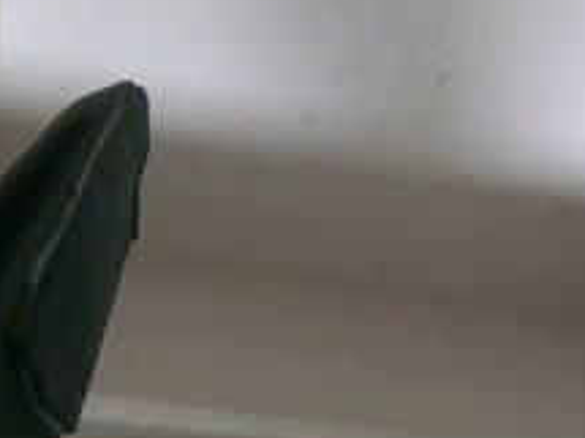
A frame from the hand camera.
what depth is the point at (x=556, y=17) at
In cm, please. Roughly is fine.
37

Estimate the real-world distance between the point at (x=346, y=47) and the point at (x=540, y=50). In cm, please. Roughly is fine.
8

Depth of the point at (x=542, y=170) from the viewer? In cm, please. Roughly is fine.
39

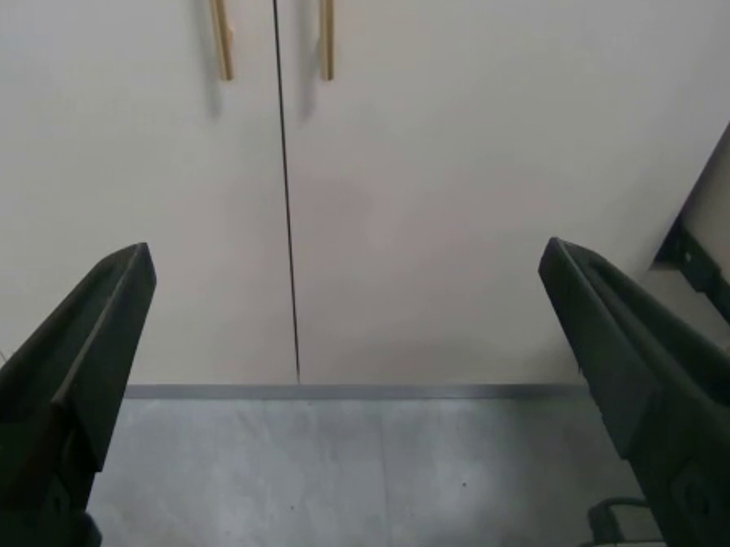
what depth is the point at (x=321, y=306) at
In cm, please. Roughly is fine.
62

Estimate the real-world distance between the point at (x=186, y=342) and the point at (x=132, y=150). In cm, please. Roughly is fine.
27

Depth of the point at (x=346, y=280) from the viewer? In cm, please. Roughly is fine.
60

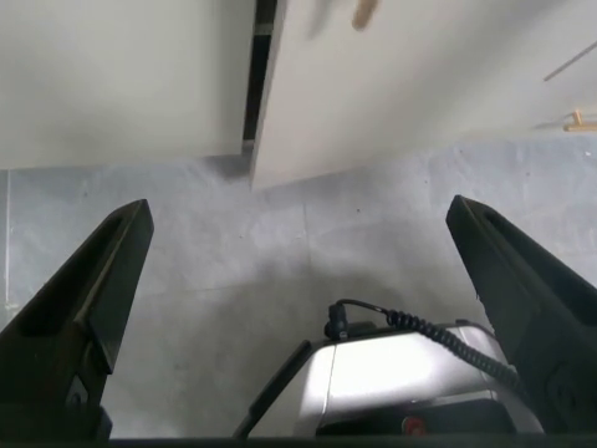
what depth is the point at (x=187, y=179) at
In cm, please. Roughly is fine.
74

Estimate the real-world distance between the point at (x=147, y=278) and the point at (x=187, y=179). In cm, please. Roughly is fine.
19

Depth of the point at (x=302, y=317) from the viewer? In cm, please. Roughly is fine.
75

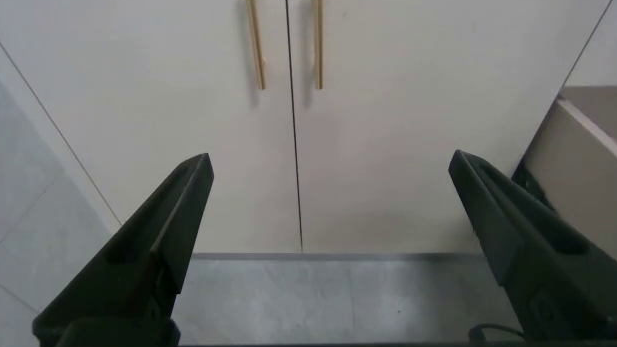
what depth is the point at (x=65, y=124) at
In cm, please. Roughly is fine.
51

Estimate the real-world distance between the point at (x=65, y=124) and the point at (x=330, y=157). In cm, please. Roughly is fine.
43

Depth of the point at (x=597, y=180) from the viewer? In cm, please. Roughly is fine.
45

